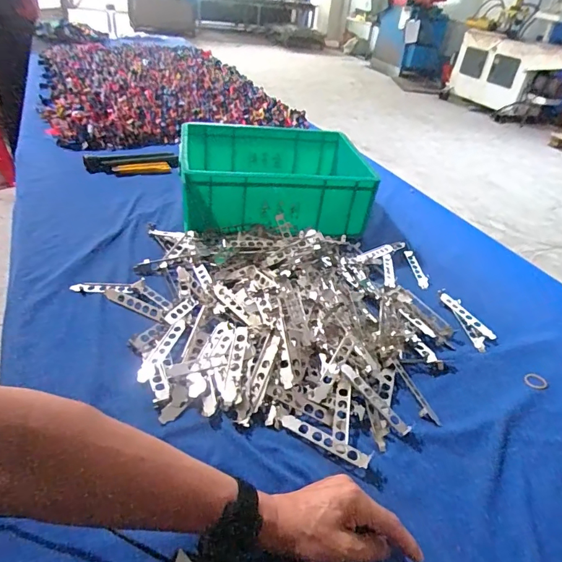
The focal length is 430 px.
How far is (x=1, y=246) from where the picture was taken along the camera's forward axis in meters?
2.132

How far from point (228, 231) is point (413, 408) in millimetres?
507

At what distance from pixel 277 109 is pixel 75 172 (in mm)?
922

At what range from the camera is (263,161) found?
1143 mm

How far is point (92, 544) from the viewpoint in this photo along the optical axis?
409 mm

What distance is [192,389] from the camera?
0.559 meters

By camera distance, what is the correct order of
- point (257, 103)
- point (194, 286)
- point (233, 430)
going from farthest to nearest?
point (257, 103) → point (194, 286) → point (233, 430)

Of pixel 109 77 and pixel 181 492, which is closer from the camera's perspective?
pixel 181 492

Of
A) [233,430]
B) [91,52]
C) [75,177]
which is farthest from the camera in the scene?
[91,52]

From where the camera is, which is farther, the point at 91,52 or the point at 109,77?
the point at 91,52

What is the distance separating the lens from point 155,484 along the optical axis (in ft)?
1.111

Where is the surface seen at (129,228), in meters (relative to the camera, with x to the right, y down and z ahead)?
(-0.313, -0.108, 0.888)

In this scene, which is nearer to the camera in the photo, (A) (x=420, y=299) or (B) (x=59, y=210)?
(A) (x=420, y=299)

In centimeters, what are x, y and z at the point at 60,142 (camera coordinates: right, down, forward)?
(-63.6, -40.1, 124.2)

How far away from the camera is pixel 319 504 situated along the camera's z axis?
39.8 centimetres

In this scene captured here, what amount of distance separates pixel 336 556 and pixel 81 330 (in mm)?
472

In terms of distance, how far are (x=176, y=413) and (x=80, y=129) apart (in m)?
1.046

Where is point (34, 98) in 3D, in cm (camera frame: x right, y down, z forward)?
(-87.8, -64.9, 153.1)

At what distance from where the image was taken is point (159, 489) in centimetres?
34.1

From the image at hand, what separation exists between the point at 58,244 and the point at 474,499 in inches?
31.42

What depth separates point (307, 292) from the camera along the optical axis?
700 millimetres

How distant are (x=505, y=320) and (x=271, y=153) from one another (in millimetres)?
692

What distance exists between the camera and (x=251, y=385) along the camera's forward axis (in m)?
0.569
